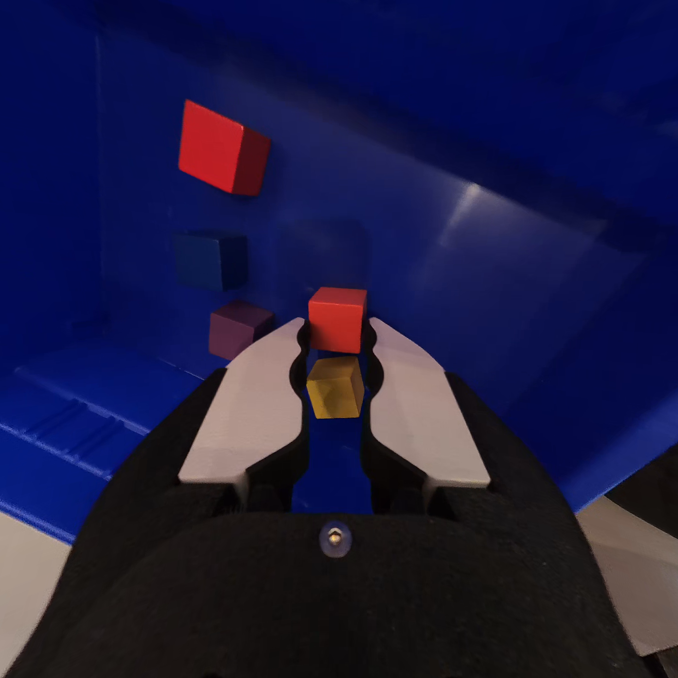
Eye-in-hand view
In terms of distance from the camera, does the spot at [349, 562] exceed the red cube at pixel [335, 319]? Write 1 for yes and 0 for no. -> 0
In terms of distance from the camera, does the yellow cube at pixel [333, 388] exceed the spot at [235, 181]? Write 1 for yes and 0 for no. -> 1
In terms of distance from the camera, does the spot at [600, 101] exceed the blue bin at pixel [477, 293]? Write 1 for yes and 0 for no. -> 0
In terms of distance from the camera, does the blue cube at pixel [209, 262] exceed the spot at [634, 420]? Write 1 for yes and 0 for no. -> 1
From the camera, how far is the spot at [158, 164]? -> It's 14.7 centimeters away.
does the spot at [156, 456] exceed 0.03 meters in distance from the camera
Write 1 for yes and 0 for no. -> 1
